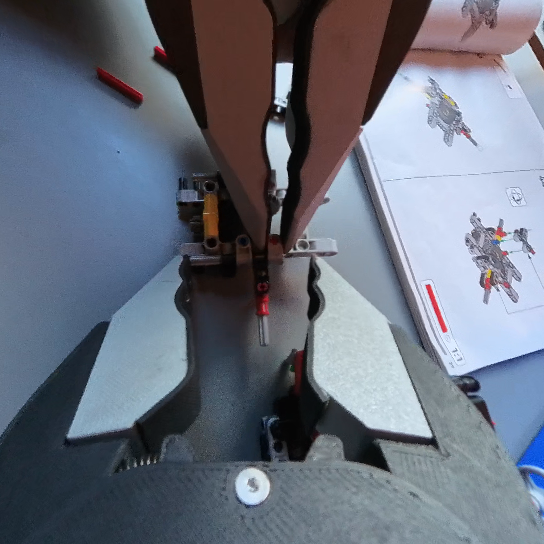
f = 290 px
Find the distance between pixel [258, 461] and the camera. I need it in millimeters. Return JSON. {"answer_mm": 138}
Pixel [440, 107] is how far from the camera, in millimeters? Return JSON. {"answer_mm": 255}
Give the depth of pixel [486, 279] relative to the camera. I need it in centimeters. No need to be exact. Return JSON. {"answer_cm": 21}
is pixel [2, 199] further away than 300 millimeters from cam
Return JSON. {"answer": false}
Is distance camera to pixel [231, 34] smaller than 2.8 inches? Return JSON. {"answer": false}
